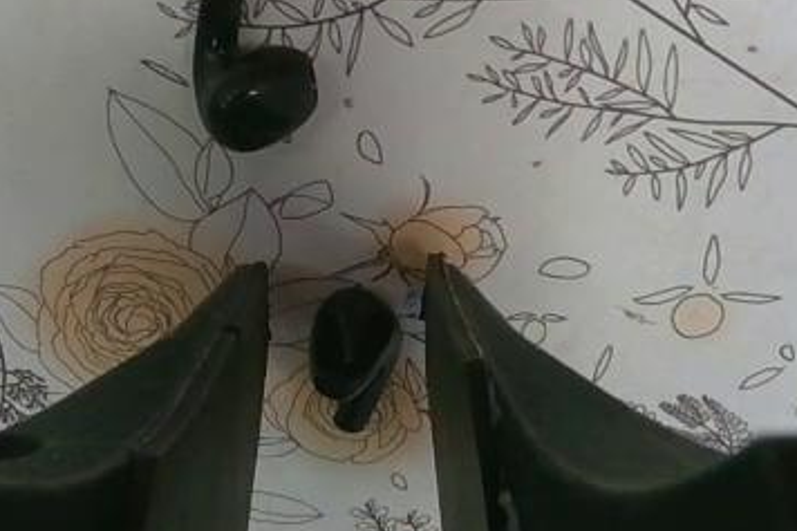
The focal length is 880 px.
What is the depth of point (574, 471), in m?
0.063
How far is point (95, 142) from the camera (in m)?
0.143
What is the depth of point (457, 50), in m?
0.134
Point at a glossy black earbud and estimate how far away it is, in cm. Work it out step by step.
Pixel: (357, 339)
Opposite edges: (329, 396), (375, 296)
Size in pixels = sqrt((375 - 329)^2 + (396 - 296)^2) = 110 px
True size: about 2.0 cm
Distance from the camera = focal length * true size / size in pixels = 880 * 2.0 / 110 = 16.0 cm
